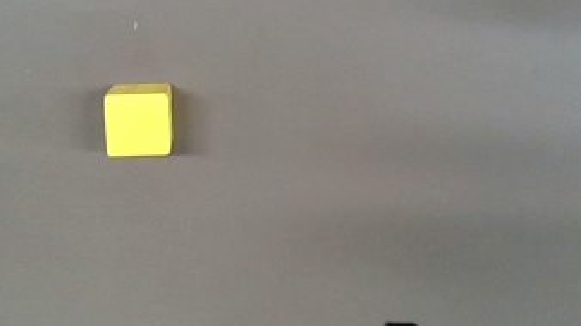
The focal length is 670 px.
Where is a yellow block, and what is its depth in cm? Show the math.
Position in the image: (136, 107)
Opposite edges: (139, 84), (139, 155)
Size in the image = 155 - 84 = 71 px
Physical size ~ 5.5 cm
Depth = focal length * physical size / size in the image = 670 * 5.5 / 71 = 51.9 cm
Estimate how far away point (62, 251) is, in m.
0.588
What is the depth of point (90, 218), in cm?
58.3
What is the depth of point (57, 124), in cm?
56.6
